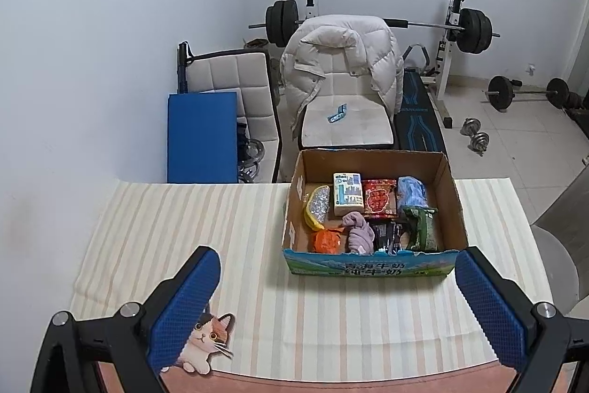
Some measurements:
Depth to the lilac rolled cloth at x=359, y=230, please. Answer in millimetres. 563 millimetres
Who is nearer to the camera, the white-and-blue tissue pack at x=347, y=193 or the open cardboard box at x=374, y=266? the open cardboard box
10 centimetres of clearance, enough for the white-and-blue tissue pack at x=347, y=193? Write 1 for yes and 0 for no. 1
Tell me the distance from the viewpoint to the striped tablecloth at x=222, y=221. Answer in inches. 24.9 inches
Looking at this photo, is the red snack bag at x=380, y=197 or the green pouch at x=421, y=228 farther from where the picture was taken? the red snack bag
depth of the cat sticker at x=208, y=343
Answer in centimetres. 43.8 centimetres
